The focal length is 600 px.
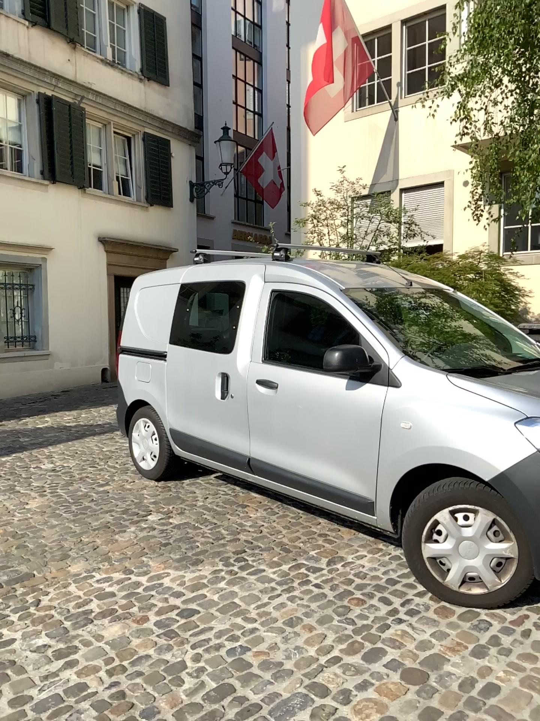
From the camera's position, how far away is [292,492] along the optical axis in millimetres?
4055

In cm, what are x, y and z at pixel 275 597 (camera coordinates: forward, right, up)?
(290, 2, -116)

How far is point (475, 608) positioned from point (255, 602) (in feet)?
3.35

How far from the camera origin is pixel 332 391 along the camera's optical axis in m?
3.31

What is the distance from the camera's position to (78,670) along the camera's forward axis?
7.77 feet

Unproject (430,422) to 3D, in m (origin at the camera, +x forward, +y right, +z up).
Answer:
(2.84, 0.76, -0.30)

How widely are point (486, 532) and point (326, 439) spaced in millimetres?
978

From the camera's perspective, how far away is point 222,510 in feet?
13.5

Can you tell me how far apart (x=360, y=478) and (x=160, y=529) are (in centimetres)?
138

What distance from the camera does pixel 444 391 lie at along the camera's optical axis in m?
2.87

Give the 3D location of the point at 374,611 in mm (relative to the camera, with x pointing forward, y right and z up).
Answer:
(2754, 474, -1163)

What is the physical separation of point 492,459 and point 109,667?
1806 mm

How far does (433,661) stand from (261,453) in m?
1.68

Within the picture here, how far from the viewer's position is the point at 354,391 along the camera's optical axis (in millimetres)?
3199

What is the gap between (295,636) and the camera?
2566mm

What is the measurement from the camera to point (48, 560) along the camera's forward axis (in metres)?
3.34

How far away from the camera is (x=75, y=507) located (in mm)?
4191

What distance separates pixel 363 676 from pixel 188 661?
2.28ft
